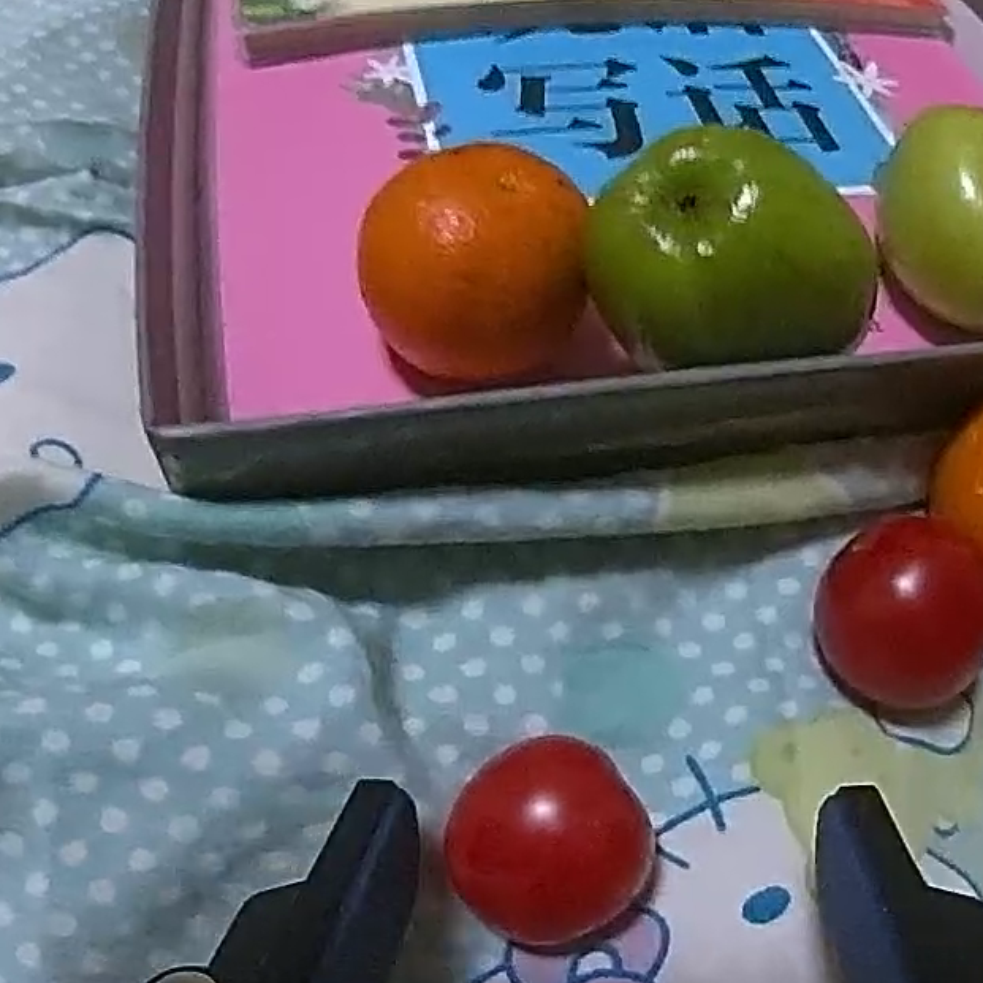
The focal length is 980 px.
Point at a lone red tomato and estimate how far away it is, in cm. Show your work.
Location: (546, 841)
Opposite edges: (477, 771), (624, 918)
Size in pixels = √((624 − 477)² + (918 − 771)²) = 208 px
Real size ≈ 2.9 cm
Distance = focal length × real size ÷ size in pixels = 980 × 2.9 ÷ 208 = 13.7 cm
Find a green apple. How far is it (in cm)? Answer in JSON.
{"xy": [727, 249], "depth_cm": 13.2}
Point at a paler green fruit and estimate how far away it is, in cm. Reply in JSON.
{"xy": [971, 219], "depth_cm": 16.9}
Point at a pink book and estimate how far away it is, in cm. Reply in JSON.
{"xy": [280, 261], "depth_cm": 17.3}
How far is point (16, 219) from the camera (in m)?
0.17
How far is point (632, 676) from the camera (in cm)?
15.4
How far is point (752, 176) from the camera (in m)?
0.14
